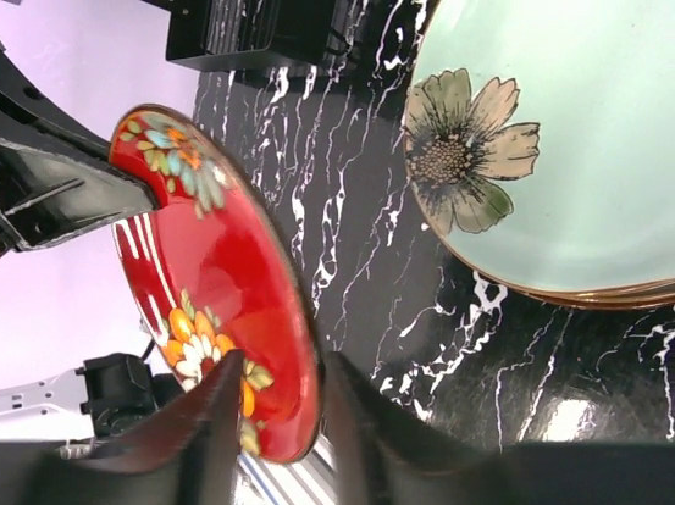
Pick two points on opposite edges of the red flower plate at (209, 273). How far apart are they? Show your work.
Real span: about 15.0 cm
Edge pixels: (129, 113), (300, 456)
Apparent span = sqrt((300 - 129)^2 + (456 - 113)^2) = 383 px
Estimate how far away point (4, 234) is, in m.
0.24
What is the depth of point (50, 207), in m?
0.24
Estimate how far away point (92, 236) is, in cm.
76.2
